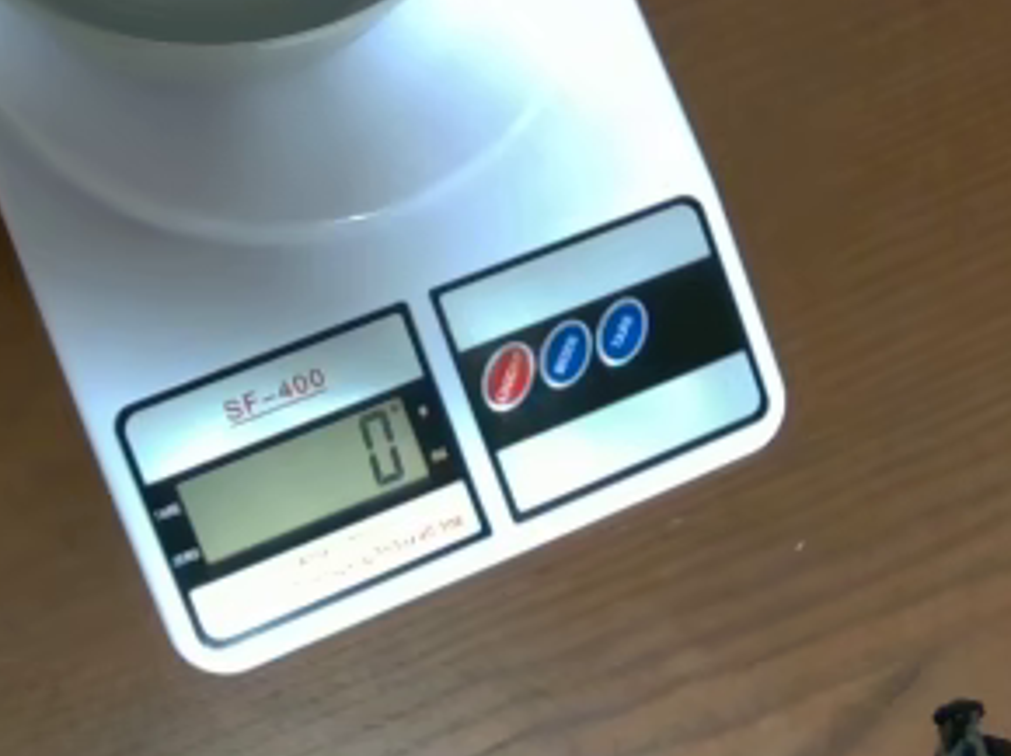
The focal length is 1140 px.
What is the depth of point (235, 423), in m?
0.243
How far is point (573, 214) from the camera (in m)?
0.257
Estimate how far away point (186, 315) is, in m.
0.241
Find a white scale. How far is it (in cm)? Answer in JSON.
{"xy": [402, 374], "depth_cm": 25.0}
